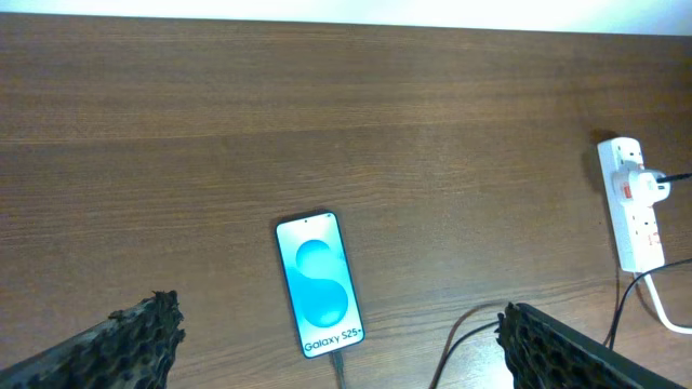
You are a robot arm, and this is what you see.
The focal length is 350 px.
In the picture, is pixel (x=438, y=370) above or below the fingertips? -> below
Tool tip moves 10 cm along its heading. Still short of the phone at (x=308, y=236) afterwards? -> yes
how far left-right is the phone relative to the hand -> 4.5 cm left
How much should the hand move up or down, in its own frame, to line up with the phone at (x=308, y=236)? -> 15.3 cm down
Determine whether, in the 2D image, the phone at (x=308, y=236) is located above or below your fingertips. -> above
